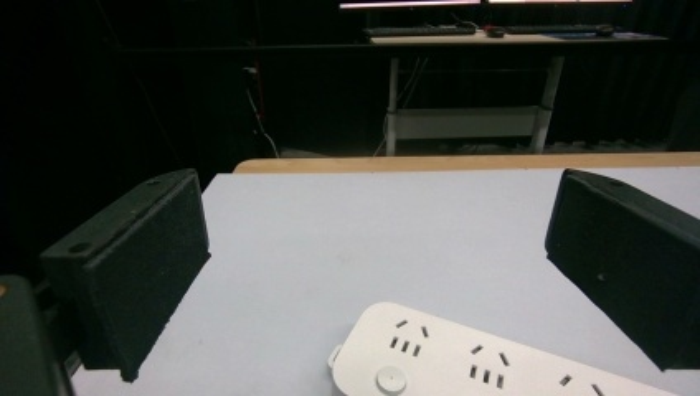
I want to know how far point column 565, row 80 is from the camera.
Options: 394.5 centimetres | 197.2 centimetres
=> 197.2 centimetres
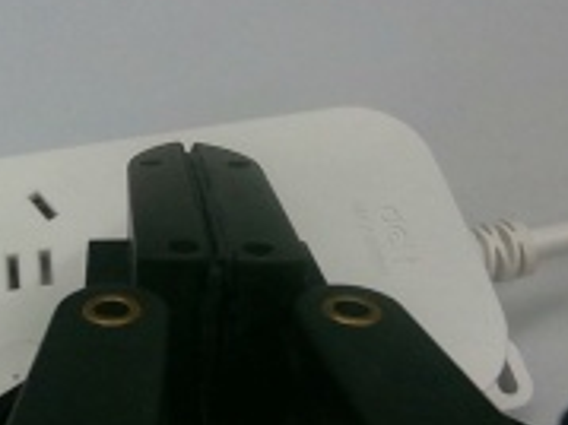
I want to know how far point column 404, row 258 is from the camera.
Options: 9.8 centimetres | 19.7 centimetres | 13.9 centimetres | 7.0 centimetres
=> 13.9 centimetres
